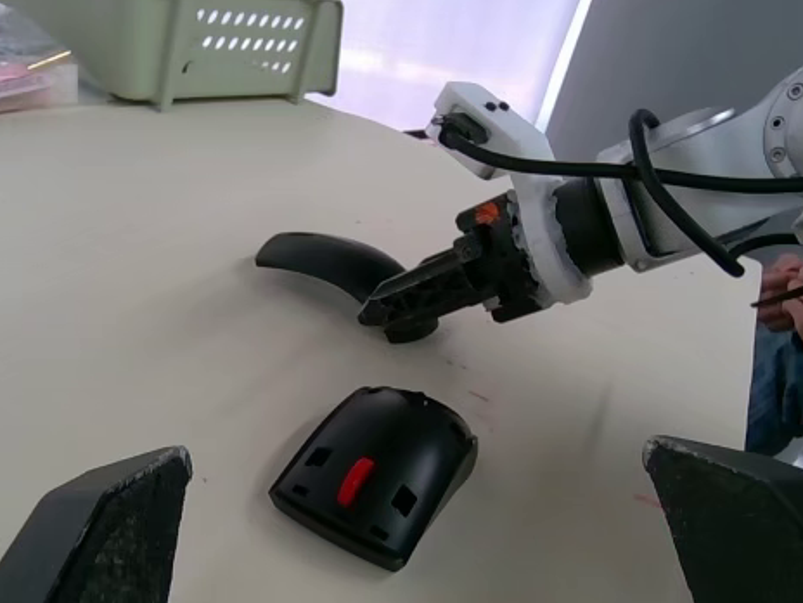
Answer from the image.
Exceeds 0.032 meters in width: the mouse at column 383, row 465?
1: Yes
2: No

1

